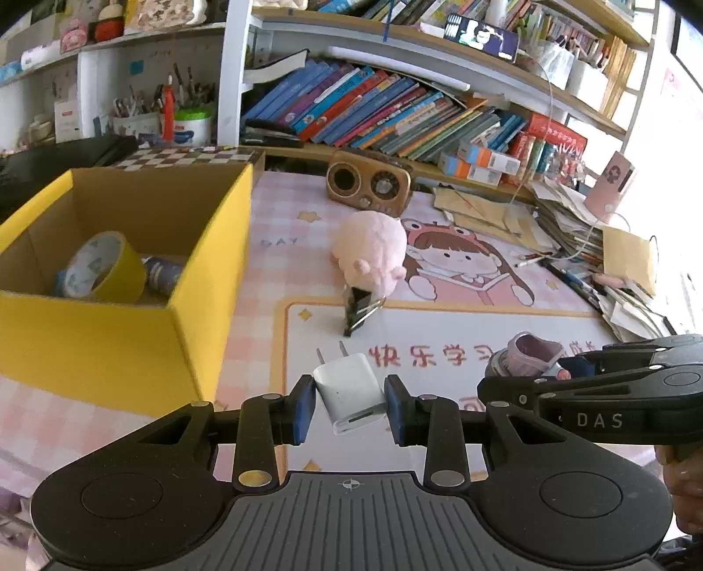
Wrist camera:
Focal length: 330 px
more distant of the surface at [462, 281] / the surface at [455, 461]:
The surface at [462, 281].
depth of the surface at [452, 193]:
647 mm.
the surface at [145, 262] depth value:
282 mm.
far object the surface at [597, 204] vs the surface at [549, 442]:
The surface at [597, 204].
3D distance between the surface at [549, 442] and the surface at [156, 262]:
335 mm.
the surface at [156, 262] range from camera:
282 mm.
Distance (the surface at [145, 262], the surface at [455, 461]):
327 mm.
